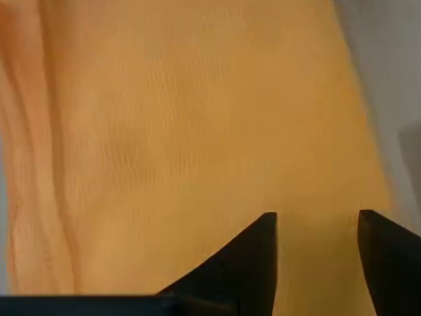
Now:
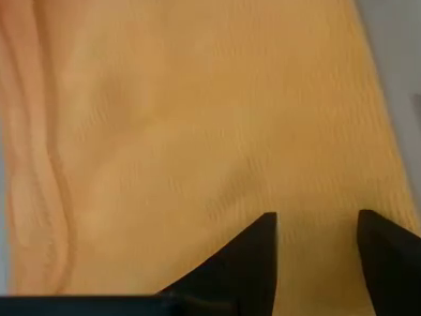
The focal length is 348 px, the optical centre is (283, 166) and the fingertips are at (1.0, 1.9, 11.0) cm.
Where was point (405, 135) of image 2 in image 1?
[390, 166]
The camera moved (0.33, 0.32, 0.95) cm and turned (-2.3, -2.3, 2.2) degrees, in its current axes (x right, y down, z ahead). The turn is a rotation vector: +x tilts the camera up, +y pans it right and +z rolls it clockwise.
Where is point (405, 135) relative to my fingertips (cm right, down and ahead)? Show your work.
Same point in image 1: (390, 166)
Lens distortion: small, but the parallax is too slight for a reliable depth
Depth ≈ 12.0 cm
Right of the camera = (x − centre x) × depth / focal length = (405 − 283) × 12.0 / 348 = 4.2 cm
Down from the camera = (y − centre y) × depth / focal length = (135 − 166) × 12.0 / 348 = -1.1 cm
From the fingertips = (right, down, depth) − fingertips = (4.2, -1.1, 12.0) − (1.0, 1.9, 11.0) = (3.2, -3.0, 1.0) cm
Between the fingers? no
